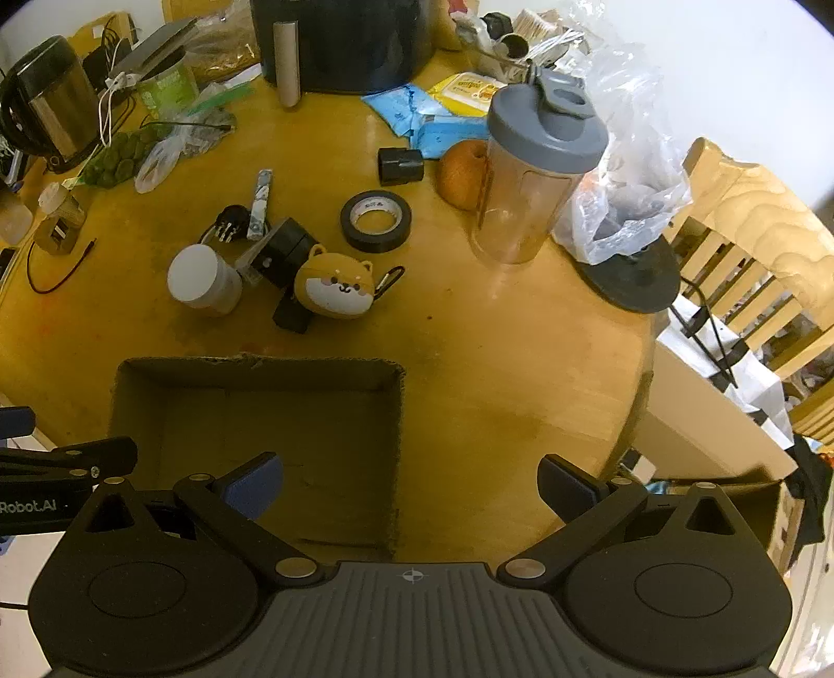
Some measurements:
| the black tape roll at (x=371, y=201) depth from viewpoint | 39cm |
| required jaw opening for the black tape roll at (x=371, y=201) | 7cm |
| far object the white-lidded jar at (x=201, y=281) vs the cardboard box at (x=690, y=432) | the cardboard box |
